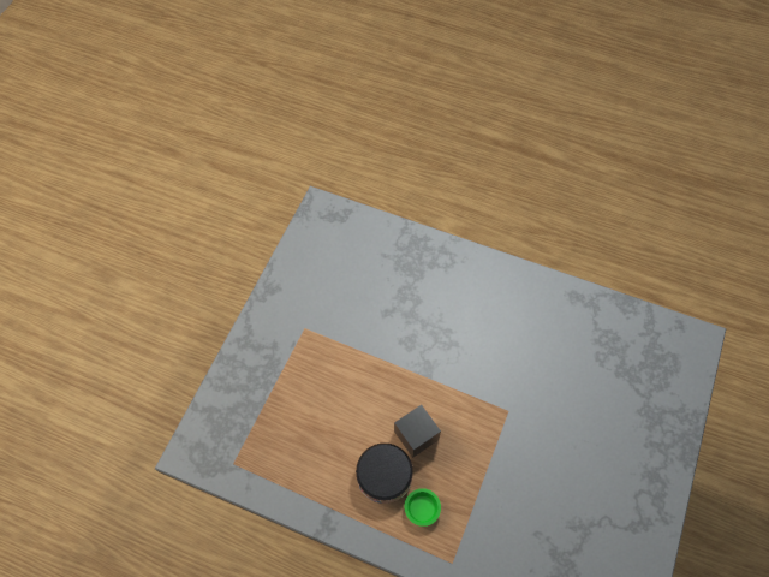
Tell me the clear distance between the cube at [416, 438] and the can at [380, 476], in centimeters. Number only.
0.8
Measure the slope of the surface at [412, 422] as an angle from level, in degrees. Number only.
0
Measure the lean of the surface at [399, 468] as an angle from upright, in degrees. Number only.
90
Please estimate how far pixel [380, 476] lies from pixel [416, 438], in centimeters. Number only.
7.7
